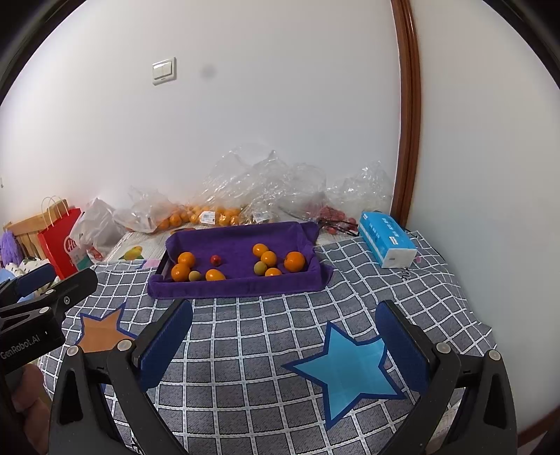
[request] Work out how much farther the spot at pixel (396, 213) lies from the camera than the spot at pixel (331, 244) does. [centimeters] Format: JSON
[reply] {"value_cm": 19.9}
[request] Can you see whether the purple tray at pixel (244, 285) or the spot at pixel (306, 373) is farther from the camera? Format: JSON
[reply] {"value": "purple tray at pixel (244, 285)"}
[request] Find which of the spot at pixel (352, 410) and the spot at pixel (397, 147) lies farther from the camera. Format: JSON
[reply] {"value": "spot at pixel (397, 147)"}
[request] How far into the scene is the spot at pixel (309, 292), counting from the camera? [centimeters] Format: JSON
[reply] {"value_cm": 39.6}
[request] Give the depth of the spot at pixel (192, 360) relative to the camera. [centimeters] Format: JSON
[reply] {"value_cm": 26.0}
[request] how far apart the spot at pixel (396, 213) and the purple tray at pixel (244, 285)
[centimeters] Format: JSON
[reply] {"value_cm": 62.3}
